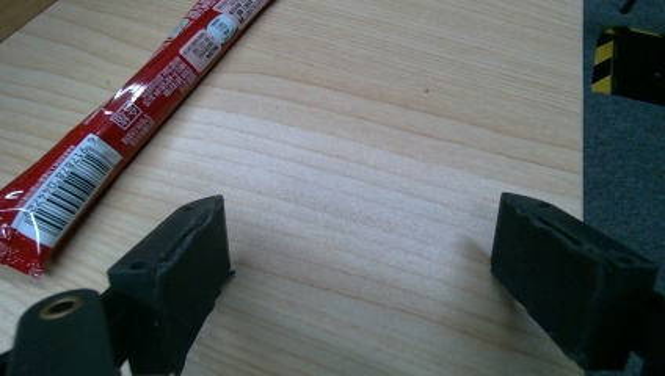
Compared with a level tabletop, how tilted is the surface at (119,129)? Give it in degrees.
roughly 49°
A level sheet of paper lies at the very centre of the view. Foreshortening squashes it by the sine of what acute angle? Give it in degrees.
roughly 61°
